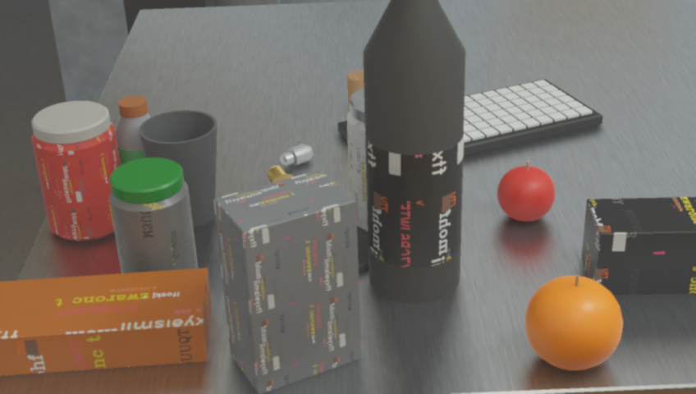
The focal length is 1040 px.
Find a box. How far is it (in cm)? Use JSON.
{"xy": [290, 278], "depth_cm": 82.2}
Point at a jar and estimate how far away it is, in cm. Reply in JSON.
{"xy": [152, 217], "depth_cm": 94.7}
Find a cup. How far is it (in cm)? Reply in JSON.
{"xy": [187, 153], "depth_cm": 104.6}
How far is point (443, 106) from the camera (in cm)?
87.5
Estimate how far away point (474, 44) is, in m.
1.538
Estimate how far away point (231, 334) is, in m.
0.887
